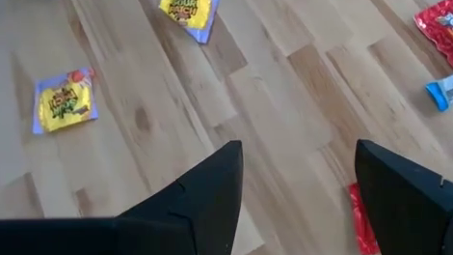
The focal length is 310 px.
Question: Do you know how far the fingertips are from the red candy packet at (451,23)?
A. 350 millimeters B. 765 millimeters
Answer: A

